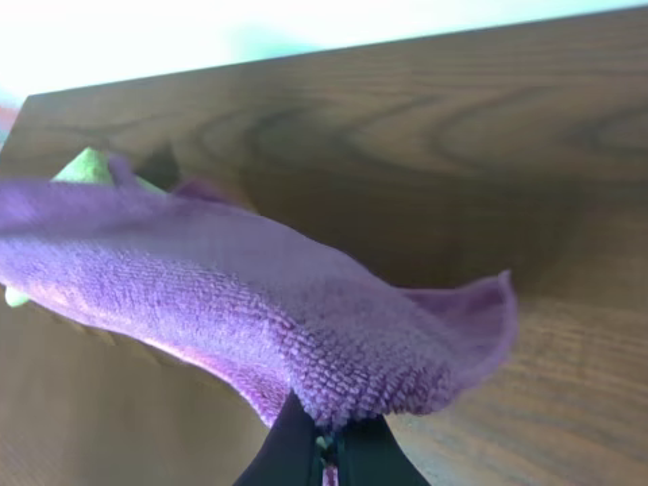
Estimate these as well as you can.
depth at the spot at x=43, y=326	21.3 inches
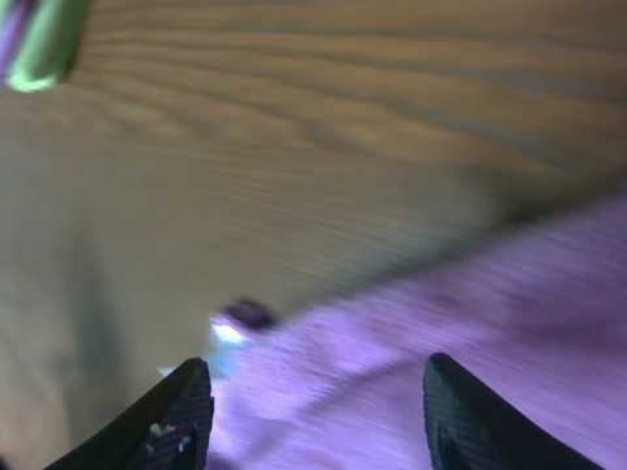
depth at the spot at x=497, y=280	5.4 inches
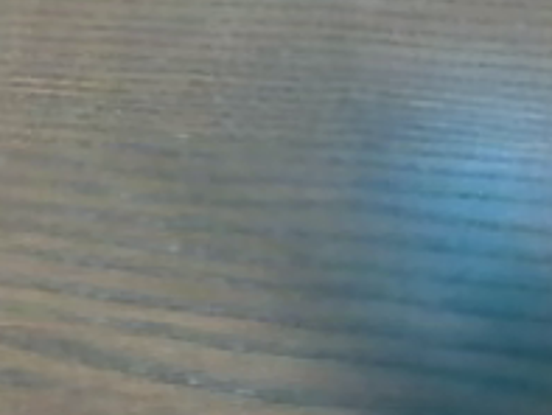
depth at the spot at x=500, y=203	8.3 inches
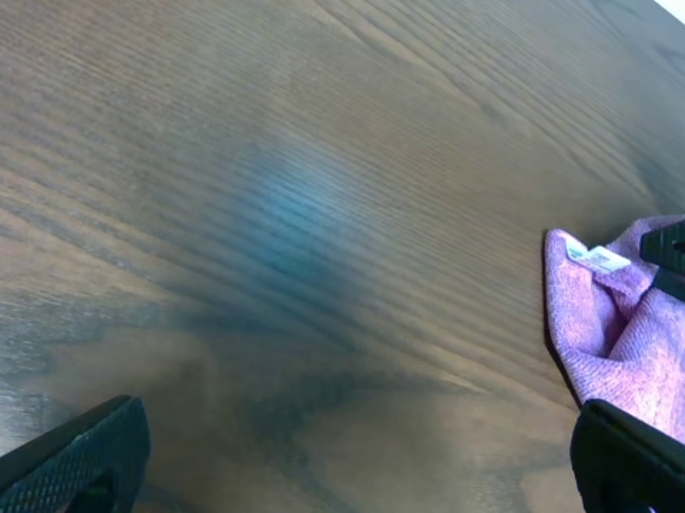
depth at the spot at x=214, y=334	6.9 inches
